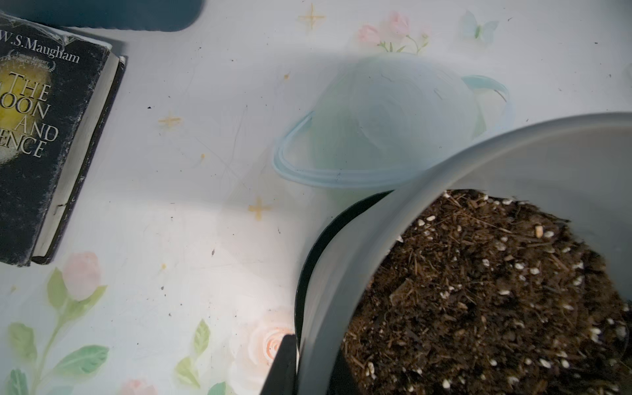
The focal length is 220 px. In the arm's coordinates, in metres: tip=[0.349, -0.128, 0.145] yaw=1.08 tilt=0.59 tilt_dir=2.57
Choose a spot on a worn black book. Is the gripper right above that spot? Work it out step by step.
Worn black book: at (60, 69)
Going straight down, the gripper lands at: (309, 336)
Gap right in the picture ≈ -0.243 m
Gap up in the picture ≈ 0.200 m
Picture right, in the arm's axes = (cos(yaw), sin(yaw)) = (cos(1.08), sin(1.08)) = (0.471, 0.882)
Picture up, in the arm's axes = (-sin(yaw), cos(yaw)) = (-0.882, 0.471)
Move = gap right × picture right + gap up × picture up = -0.243 × (0.471, 0.882) + 0.200 × (-0.882, 0.471) = (-0.291, -0.120) m
Goal = tip + move = (0.349, -0.128) + (-0.291, -0.120) = (0.058, -0.248) m
Length of the move = √((-0.291)² + (-0.120)²) = 0.315 m
Lined up (within 0.02 m)? 0.315 ≥ 0.02, so no
